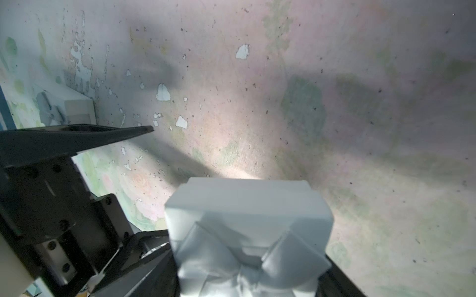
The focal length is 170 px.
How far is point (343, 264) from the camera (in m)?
0.158
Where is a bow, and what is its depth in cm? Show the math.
Position in the image: (295, 264)
Edges: (175, 257), (326, 270)
Size in the image = sqrt((326 - 175)^2 + (270 - 257)^2) = 152 px
Real size: about 6.4 cm
Distance from the camera = focal length * real size / size in the image = 170 * 6.4 / 152 = 7.2 cm
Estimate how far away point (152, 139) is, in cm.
21.4
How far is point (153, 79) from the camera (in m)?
0.182
